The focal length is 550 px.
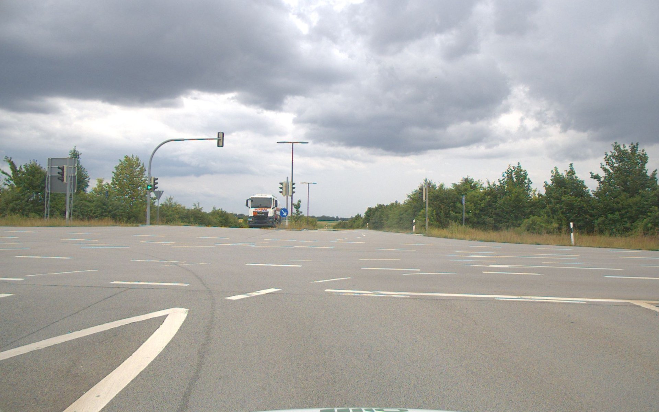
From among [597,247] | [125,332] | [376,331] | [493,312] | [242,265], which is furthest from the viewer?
[597,247]

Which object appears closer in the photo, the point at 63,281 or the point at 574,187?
the point at 63,281

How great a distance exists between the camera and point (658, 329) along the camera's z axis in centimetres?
735

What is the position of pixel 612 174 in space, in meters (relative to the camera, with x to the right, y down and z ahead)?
(20.09, -1.92, 40.16)

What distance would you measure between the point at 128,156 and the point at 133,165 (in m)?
0.92

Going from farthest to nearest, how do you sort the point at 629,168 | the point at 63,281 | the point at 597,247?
1. the point at 629,168
2. the point at 597,247
3. the point at 63,281

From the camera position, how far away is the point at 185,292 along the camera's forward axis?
31.4 ft

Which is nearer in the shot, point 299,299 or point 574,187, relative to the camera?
point 299,299

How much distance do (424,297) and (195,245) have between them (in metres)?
12.2

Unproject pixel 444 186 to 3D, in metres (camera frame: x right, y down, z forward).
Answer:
(9.44, -1.33, 47.48)

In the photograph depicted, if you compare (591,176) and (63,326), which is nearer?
(63,326)

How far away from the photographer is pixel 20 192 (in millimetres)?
39802

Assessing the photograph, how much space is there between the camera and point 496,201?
44.7 m

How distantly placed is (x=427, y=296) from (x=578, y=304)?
8.19ft

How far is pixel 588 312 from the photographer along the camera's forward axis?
852 centimetres

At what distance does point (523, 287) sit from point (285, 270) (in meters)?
5.35

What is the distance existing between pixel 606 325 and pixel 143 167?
43.6 metres

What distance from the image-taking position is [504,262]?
16147 mm

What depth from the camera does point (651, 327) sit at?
749 cm

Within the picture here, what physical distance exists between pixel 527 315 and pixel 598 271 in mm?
7392

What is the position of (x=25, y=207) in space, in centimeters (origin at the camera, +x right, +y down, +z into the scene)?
(-2225, 34, 3990)

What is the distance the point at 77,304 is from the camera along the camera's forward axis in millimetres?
8164

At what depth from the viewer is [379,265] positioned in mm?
14540
